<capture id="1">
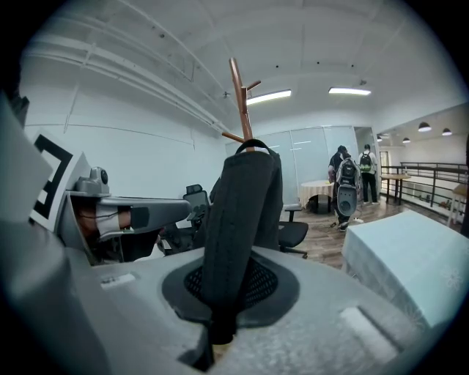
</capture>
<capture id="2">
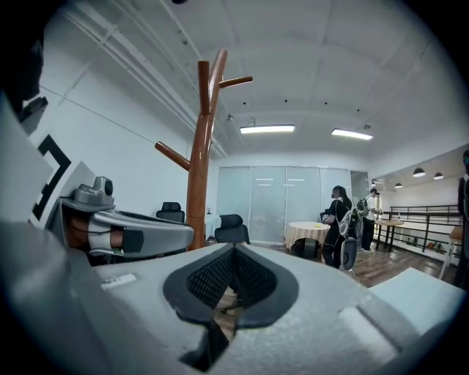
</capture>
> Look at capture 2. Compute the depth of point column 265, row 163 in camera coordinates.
about 3.44 meters
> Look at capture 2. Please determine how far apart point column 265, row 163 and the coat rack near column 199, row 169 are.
about 3.50 meters
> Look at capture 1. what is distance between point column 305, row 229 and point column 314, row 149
about 2.88 meters
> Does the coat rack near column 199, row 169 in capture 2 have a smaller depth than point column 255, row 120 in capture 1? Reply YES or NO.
YES
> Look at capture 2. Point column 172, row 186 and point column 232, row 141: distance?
about 2.62 meters
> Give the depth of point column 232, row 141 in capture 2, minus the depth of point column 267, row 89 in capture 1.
1.29 meters
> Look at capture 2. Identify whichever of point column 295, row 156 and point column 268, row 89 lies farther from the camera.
point column 295, row 156
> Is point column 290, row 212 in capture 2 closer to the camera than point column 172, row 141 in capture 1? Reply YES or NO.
NO
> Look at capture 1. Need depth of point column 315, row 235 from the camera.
about 1.64 meters
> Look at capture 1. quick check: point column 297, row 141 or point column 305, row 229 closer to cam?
point column 305, row 229
